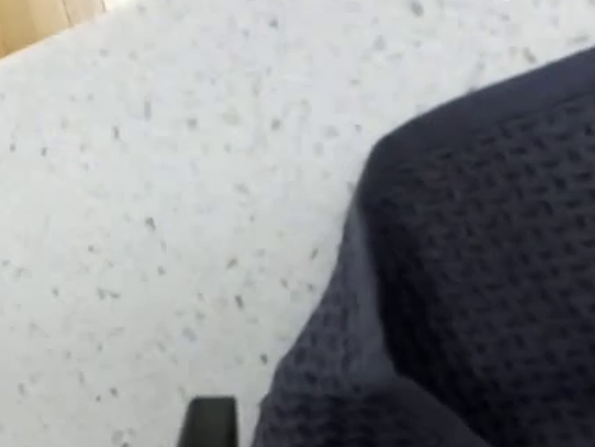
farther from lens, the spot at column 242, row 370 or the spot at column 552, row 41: spot at column 242, row 370
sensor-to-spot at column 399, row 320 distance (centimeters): 20.2
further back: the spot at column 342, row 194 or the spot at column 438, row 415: spot at column 342, row 194
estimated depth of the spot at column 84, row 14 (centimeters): 135.1
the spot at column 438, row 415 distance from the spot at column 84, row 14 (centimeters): 124.8
